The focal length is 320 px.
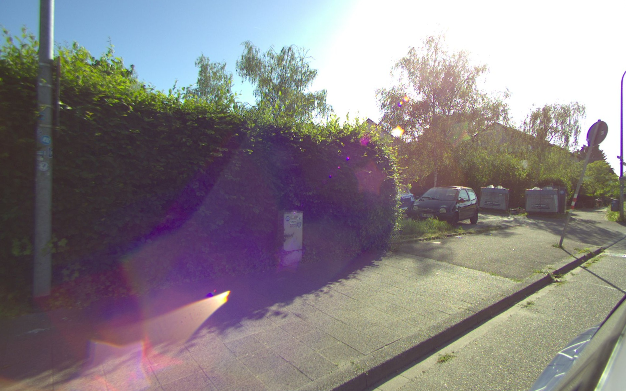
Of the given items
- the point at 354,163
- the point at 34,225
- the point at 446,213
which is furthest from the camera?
the point at 446,213

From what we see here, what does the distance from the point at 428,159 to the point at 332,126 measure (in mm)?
19218

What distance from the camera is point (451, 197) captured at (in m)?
11.9

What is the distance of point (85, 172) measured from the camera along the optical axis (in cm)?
367

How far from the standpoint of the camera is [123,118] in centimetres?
408

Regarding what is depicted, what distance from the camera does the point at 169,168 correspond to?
14.3 ft

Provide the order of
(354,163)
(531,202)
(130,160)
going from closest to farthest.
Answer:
1. (130,160)
2. (354,163)
3. (531,202)

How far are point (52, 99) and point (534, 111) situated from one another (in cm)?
2666

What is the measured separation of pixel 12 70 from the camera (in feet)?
11.6

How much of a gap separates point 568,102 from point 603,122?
1644 cm

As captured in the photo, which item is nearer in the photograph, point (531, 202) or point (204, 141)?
point (204, 141)

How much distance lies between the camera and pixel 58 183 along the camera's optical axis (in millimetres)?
3870

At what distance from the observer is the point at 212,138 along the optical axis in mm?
4793

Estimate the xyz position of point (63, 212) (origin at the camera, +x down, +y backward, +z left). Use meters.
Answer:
(0.23, -3.64, 2.76)

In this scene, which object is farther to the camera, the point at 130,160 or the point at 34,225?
the point at 130,160

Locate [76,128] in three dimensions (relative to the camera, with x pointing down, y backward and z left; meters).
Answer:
(-0.70, -3.72, 2.67)

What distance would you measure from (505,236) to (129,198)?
32.0 ft

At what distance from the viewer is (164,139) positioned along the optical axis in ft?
14.3

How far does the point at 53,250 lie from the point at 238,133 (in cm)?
271

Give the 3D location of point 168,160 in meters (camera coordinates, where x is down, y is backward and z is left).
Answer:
(-0.40, -4.33, 1.88)

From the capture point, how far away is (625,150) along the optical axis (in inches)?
700

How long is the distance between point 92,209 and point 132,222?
1.49ft

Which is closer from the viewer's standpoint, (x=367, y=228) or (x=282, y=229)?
(x=282, y=229)
